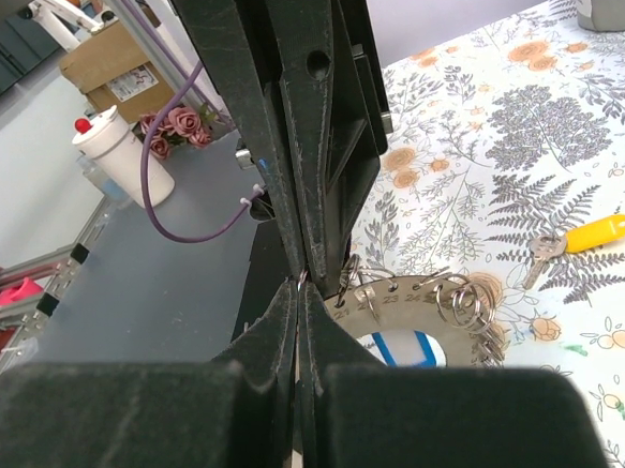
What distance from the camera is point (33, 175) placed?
225.1cm

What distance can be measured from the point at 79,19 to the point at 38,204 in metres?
1.423

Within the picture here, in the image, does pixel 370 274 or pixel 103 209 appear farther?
pixel 103 209

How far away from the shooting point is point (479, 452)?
0.029 meters

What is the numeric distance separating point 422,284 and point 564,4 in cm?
59.2

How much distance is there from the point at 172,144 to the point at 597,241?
2.490ft

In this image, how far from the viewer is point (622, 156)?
364mm

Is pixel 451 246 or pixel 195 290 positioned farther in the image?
pixel 195 290

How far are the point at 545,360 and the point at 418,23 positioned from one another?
0.595m

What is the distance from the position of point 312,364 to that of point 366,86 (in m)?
0.138

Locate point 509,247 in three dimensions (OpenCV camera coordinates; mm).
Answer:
(165, 12, 354)

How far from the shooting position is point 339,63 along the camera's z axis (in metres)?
0.165

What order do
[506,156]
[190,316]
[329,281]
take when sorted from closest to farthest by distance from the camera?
[329,281], [506,156], [190,316]

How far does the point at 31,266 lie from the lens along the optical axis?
76.2 cm

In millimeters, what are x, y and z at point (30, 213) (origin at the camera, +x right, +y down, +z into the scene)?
(-1504, -109, 2191)

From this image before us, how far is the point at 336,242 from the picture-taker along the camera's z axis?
0.496 ft

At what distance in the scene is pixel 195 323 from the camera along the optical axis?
0.475 m

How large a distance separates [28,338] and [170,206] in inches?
11.79

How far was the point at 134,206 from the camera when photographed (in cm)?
79.0

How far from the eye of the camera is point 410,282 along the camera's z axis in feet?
0.545

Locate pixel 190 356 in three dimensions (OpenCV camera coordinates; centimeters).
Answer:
(-13.0, 13.0, 44.4)

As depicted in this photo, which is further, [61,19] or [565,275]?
[61,19]

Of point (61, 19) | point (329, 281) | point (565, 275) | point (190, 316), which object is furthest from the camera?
point (61, 19)
